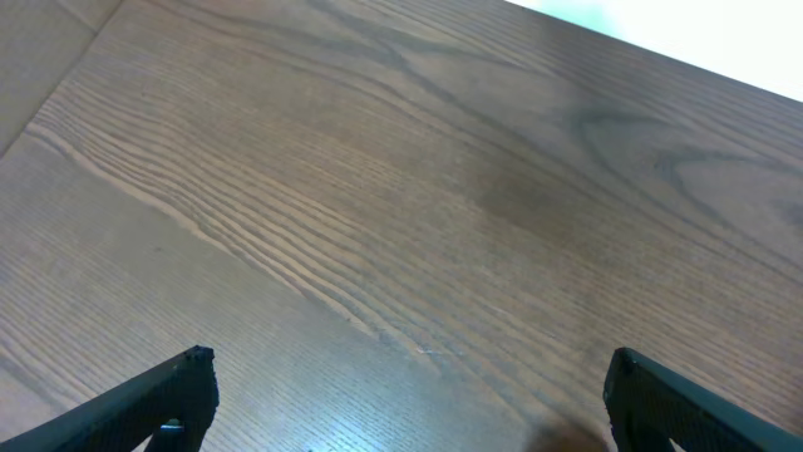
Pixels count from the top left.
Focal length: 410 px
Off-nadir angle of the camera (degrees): 16 deg
